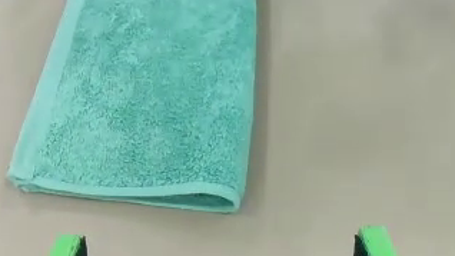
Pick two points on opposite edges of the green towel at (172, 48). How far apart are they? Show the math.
Physical span ≈ 17.0 cm
Endpoints: (54, 36), (255, 57)
Span in the image = √((255 - 54)² + (57 - 36)²) = 202 px
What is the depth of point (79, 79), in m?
0.401
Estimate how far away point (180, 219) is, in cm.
34.2
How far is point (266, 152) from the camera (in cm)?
37.6
